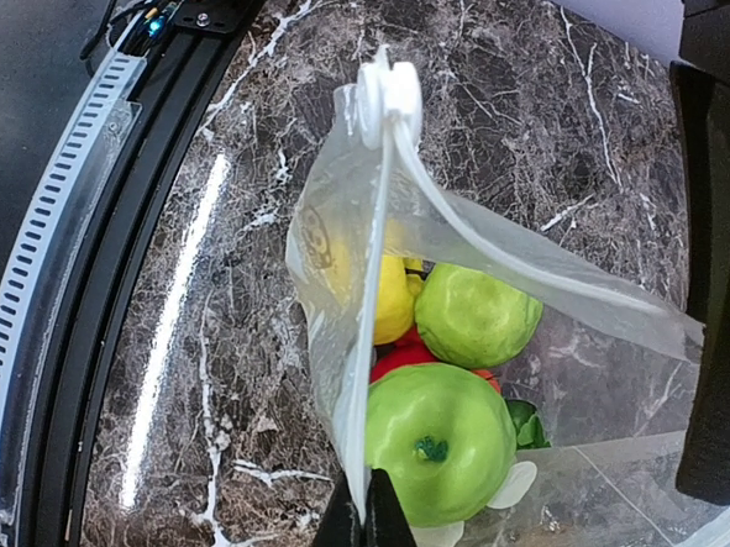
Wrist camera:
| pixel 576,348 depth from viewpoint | 34.7 centimeters |
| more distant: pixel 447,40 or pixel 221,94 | Pixel 447,40 |
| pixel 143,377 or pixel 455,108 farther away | Pixel 455,108 |
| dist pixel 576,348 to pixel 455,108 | 25.3 centimeters |
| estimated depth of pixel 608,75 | 44.9 centimeters |
